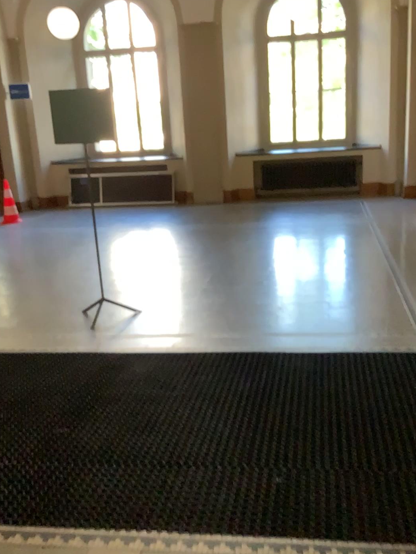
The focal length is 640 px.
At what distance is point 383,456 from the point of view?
2.83 meters

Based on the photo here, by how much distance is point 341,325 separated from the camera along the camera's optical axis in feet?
15.2

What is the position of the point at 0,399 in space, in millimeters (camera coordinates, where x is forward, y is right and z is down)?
(3735, -1218, 723)

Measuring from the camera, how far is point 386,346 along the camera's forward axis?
13.8 ft

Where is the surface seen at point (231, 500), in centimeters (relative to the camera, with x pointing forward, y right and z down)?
(257, 10, 92)

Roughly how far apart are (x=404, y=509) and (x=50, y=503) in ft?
4.70

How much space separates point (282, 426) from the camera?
10.4 ft

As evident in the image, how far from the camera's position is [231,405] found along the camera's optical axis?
136 inches

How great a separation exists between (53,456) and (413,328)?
106 inches

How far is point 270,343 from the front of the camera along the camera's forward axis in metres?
4.37

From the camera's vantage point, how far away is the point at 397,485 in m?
2.59

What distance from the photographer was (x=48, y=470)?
9.47ft

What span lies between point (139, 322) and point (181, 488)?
2.40m

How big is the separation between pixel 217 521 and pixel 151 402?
1204mm

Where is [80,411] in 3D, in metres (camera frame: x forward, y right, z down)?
(3.50, -0.70, 0.75)

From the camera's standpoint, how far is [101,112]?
497 centimetres
